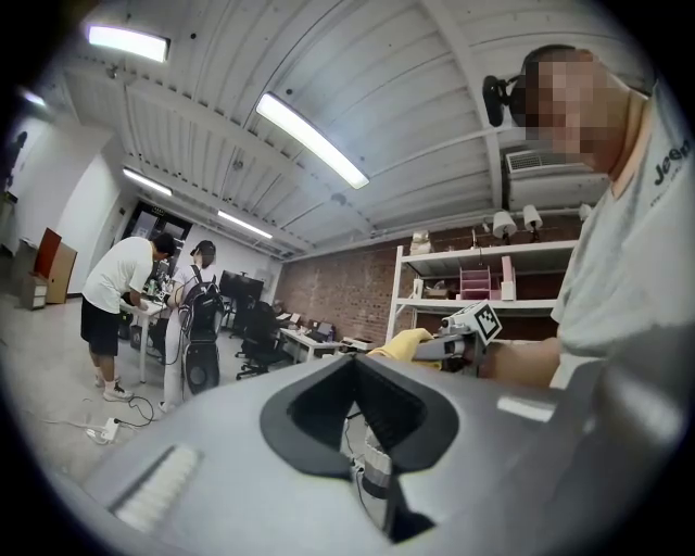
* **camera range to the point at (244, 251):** 4.3 m
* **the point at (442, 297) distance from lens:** 1.4 m
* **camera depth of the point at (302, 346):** 3.1 m
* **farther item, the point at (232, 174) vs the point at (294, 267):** the point at (294, 267)
